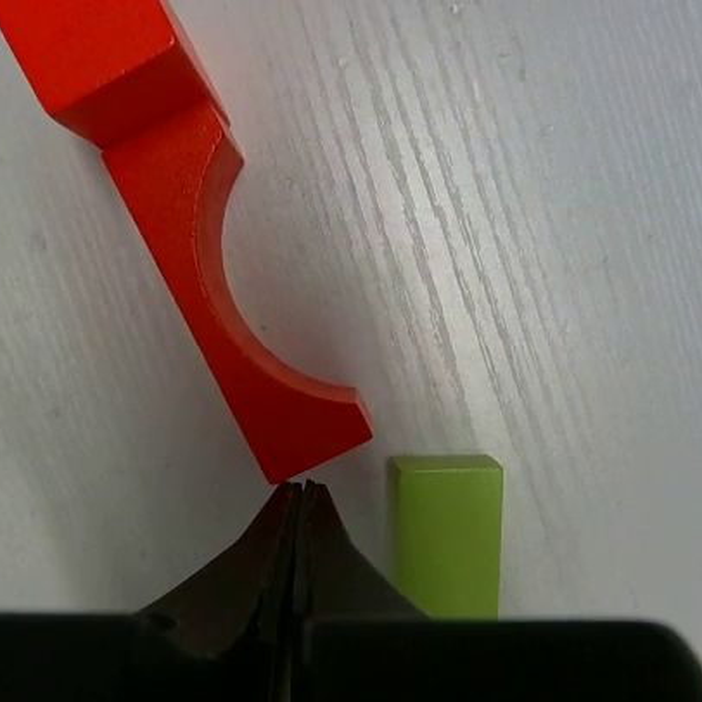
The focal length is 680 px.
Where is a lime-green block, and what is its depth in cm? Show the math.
Pixel: (446, 528)
Opposite edges: (391, 536), (500, 536)
Span in pixels = 500 - 391 = 109 px
Physical span ~ 2.5 cm
Depth = focal length * physical span / span in pixels = 680 * 2.5 / 109 = 15.6 cm
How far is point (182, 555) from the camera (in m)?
0.173
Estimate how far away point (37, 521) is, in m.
0.172
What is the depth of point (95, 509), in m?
0.171
